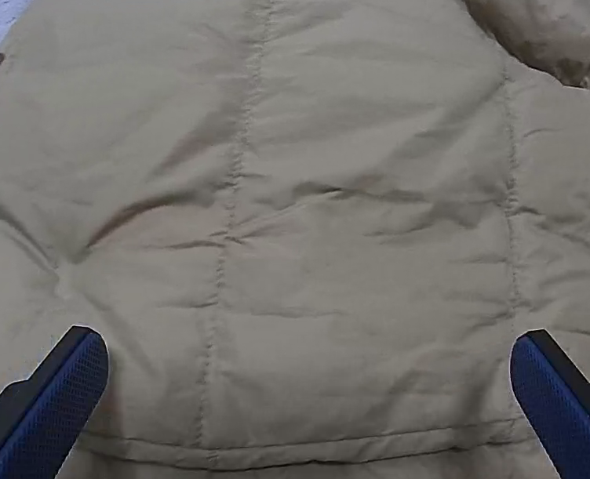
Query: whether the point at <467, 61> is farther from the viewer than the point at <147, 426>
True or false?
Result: True.
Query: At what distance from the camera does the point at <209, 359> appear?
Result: 138 millimeters.
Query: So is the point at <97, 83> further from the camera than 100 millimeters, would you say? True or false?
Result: True.
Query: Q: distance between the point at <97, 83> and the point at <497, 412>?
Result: 176 millimeters.
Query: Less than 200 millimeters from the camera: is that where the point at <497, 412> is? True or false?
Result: True.
